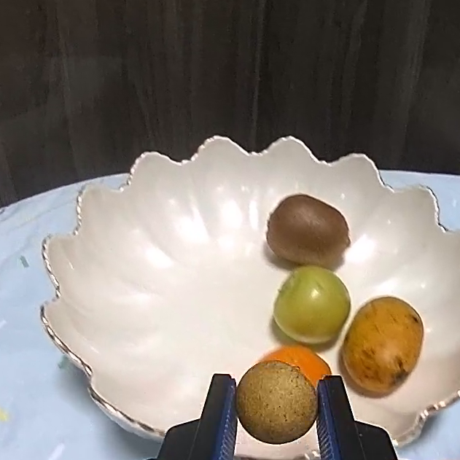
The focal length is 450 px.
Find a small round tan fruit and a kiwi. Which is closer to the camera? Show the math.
Small round tan fruit: at (275, 396), depth ~ 10.7 cm
Kiwi: at (308, 231), depth ~ 31.6 cm
Compare the depths: 10.7 < 31.6
Closer: small round tan fruit
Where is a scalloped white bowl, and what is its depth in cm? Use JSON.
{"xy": [165, 277], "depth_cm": 32.3}
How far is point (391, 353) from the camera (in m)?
0.242
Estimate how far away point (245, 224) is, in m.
0.367
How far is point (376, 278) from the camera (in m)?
0.340
